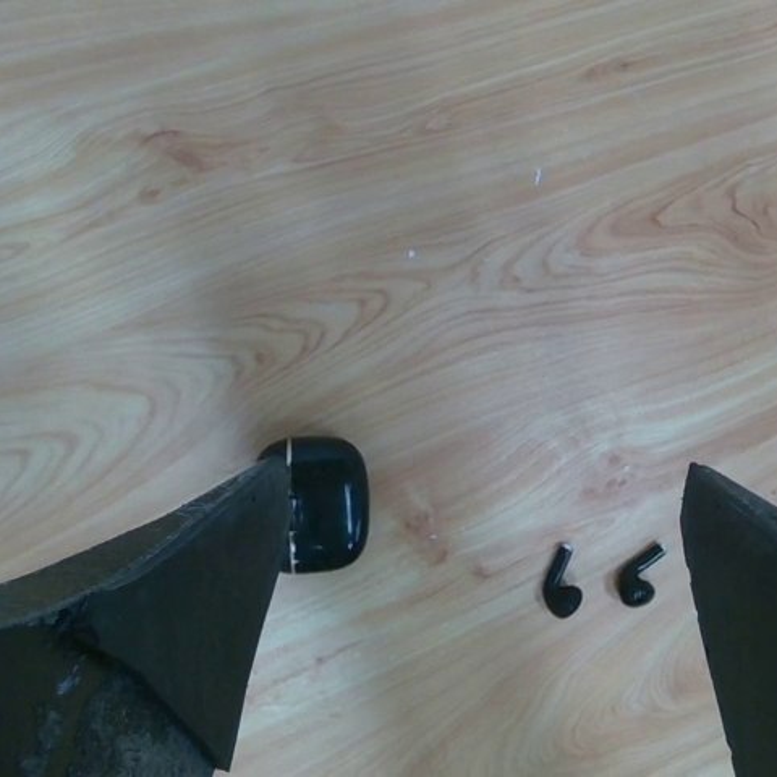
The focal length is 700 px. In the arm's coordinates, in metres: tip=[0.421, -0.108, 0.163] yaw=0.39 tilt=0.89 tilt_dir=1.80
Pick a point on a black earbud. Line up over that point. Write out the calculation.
Black earbud: at (560, 594)
Spot straight below the gripper: (413, 428)
Error right in the picture: about 0.066 m
Error up in the picture: about -0.074 m
Picture right, in the arm's axes = (cos(yaw), sin(yaw)) = (cos(0.39), sin(0.39)) = (0.925, 0.380)
Picture up, in the arm's axes = (-sin(yaw), cos(yaw)) = (-0.380, 0.925)
Move = error right * picture right + error up * picture up = 0.066 * (0.925, 0.380) + (-0.074) * (-0.380, 0.925) = (0.089, -0.043) m
Goal = tip + move = (0.421, -0.108) + (0.089, -0.043) = (0.510, -0.151) m
Length of the move = sqrt(0.089^2 + (-0.043)^2) = 0.099 m
Lined up before the move (within 0.02 m)? 0.099 >= 0.02, so no
